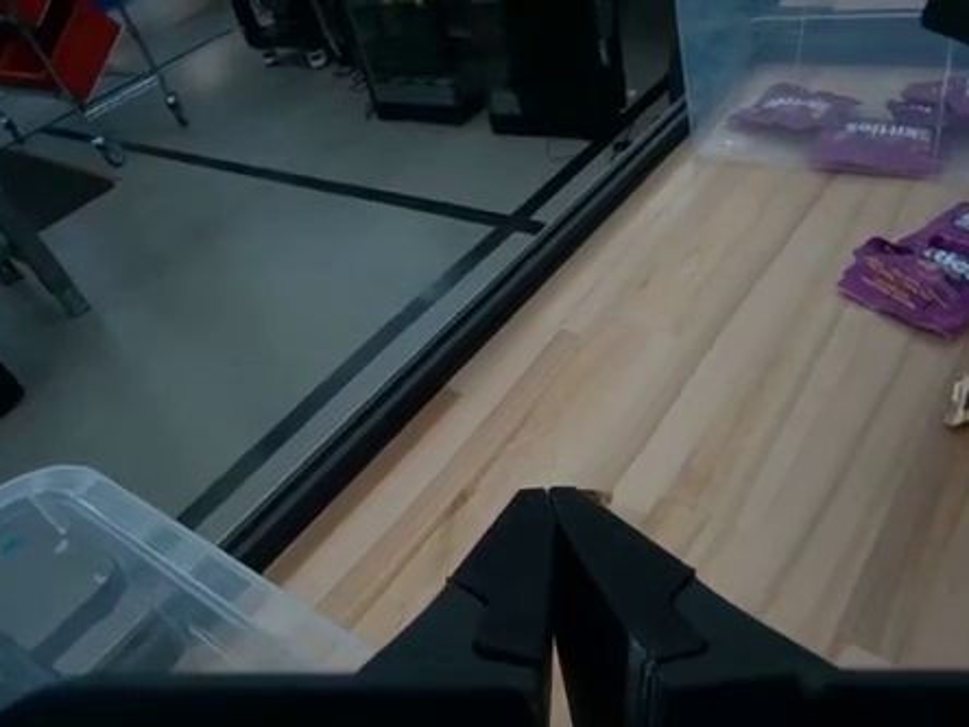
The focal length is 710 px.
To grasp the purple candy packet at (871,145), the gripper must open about 3.5 cm.
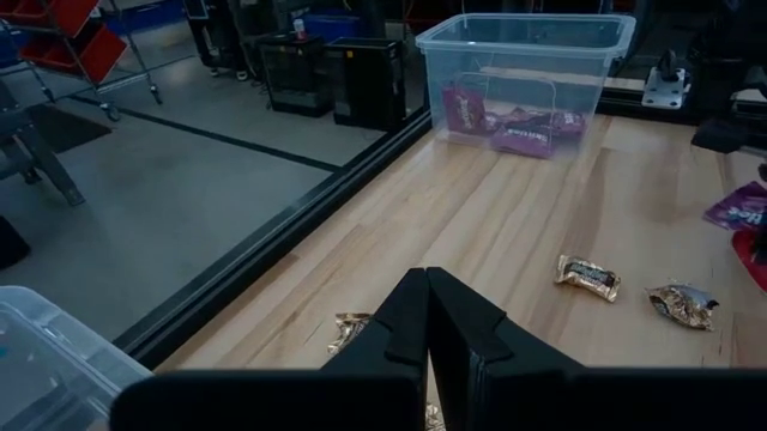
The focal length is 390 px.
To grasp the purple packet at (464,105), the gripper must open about 5.3 cm.
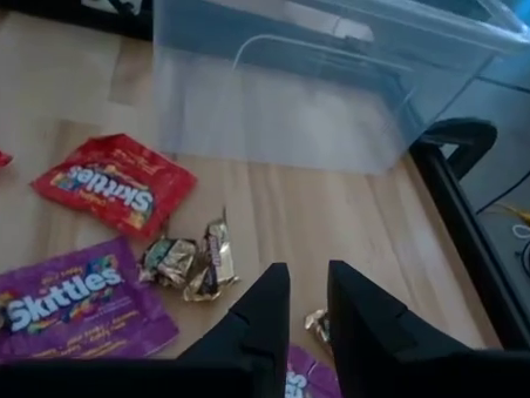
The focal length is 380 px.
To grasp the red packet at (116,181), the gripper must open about 7.9 cm.
